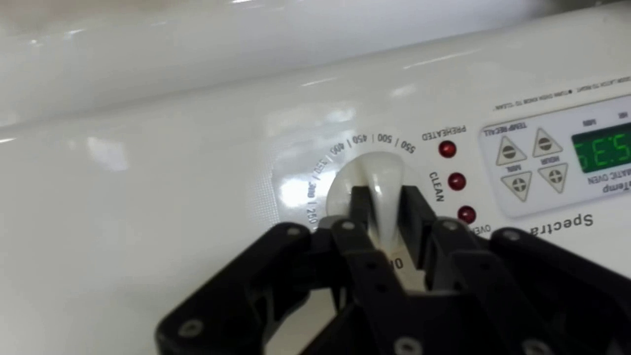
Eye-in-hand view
Less than 8 centimeters between the lens and point (204, 149)? Answer in JSON. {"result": false}
Less than 20 centimeters between the lens and the knob @ (385, 165)? Answer in JSON. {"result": true}
Less than 11 centimeters between the lens and point (46, 331)? Answer in JSON. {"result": false}
Less than 40 centimeters between the lens and point (447, 57)? Answer in JSON. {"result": true}
Less than 7.4 centimeters between the lens and point (302, 336)? Answer in JSON. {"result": false}
Less than 30 centimeters between the lens and point (187, 111)? Answer in JSON. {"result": true}
Between the knob @ (385, 165) and point (12, 127), what's the distance? Answer in centimeters. Answer in JSON. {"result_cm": 19.5}
